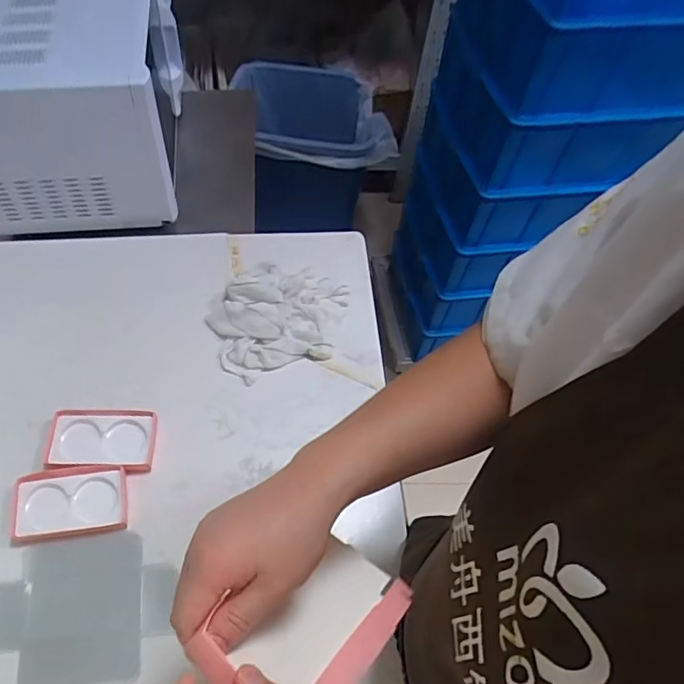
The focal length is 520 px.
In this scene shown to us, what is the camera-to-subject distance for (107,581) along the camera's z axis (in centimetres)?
56.7

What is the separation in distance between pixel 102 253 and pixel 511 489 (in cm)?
79.0

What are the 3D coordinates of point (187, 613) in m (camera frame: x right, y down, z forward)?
(-0.099, 0.173, 0.296)

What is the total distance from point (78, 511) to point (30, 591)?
110 mm

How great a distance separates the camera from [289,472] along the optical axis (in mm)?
358

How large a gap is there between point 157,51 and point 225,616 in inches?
39.02

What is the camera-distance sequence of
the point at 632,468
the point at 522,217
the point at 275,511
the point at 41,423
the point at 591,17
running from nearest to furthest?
the point at 632,468
the point at 275,511
the point at 41,423
the point at 591,17
the point at 522,217

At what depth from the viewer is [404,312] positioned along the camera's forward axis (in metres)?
1.544

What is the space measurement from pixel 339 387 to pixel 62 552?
44.3 cm

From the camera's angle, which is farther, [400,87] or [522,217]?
[400,87]

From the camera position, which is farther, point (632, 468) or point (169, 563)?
point (169, 563)

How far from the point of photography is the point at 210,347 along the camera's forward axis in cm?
80.5

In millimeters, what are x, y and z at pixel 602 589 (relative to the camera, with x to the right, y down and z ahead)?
(121, 120, 251)

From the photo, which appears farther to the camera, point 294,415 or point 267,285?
point 267,285

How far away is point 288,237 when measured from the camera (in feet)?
3.120

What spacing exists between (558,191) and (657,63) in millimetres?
240

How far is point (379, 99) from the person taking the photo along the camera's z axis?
1.836 meters

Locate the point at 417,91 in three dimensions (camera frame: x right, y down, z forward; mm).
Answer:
(214, -782, 1949)

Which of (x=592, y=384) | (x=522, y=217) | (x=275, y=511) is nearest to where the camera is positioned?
(x=592, y=384)

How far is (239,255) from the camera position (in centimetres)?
91.1

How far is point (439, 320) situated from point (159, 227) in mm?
840

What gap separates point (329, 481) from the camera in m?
0.350

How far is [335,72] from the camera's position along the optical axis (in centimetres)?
165.1
